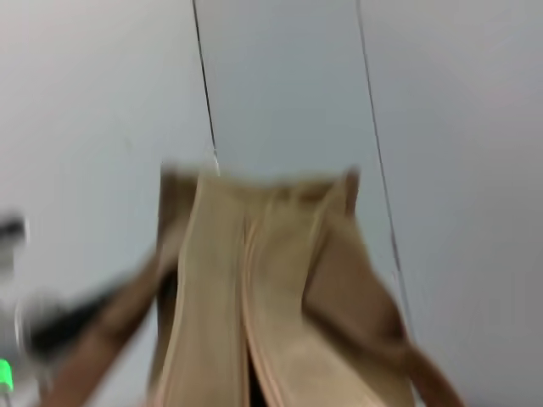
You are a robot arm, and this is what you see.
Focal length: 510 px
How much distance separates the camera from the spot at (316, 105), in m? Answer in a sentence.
The camera is separated from the spot at (316, 105) by 0.790 m.
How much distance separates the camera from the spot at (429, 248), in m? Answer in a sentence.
The camera is separated from the spot at (429, 248) by 0.665 m.
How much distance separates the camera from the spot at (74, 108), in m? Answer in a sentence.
The camera is separated from the spot at (74, 108) by 0.836 m.
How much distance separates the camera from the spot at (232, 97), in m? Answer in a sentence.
The camera is separated from the spot at (232, 97) by 0.932 m.
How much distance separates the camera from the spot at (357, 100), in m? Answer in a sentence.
The camera is separated from the spot at (357, 100) by 0.728 m.
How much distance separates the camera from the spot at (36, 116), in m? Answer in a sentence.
The camera is separated from the spot at (36, 116) by 0.801 m.
